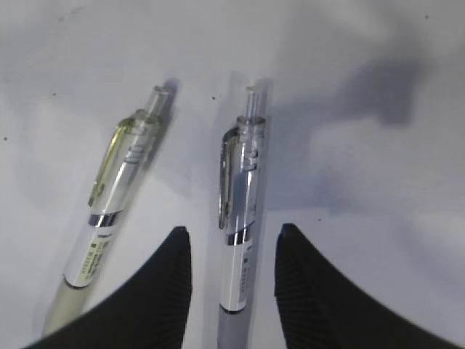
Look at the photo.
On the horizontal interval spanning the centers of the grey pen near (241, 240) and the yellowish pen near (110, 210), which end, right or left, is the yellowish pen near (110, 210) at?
left
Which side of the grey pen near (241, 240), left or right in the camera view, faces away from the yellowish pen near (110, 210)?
right
